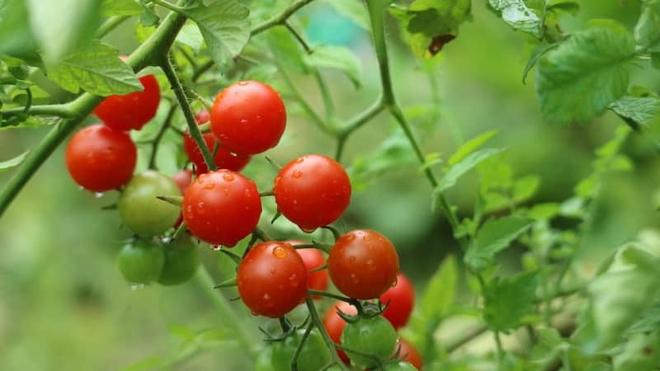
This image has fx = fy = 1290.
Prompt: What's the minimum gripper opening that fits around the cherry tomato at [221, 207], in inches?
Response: 1.0 inches or so.

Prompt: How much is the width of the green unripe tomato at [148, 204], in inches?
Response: Approximately 0.9 inches.

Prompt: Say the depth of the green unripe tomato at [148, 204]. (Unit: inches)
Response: Somewhere near 18.4 inches.

